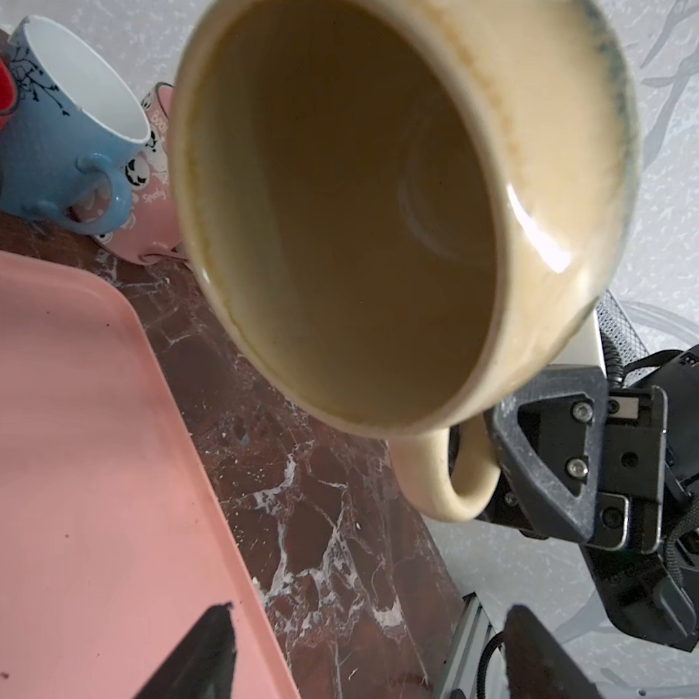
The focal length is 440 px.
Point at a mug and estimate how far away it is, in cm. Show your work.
Location: (70, 140)
Edge pixels: (44, 219), (90, 47)
Span in the image = sqrt((90 - 44)**2 + (219 - 47)**2) = 178 px
Physical span ~ 11.7 cm
Distance = focal length * physical span / span in the image = 440 * 11.7 / 178 = 28.9 cm
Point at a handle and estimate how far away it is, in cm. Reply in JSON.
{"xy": [448, 495], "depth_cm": 12.2}
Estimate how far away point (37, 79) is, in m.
0.25
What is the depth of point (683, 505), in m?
0.24
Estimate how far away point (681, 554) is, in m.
0.27
